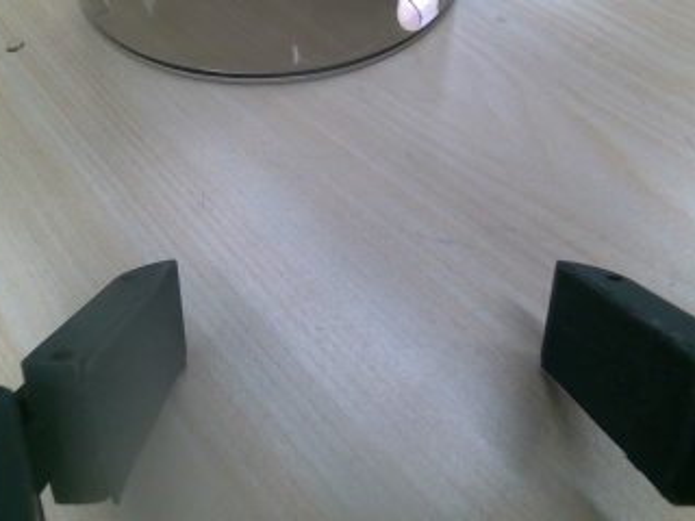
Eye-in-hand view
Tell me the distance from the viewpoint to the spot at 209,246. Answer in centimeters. 11.5
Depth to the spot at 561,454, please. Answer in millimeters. 95
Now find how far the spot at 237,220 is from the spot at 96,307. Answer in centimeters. 5.3
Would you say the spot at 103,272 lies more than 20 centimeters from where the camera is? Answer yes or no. no
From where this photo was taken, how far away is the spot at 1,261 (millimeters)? 110
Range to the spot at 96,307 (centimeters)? 6.9
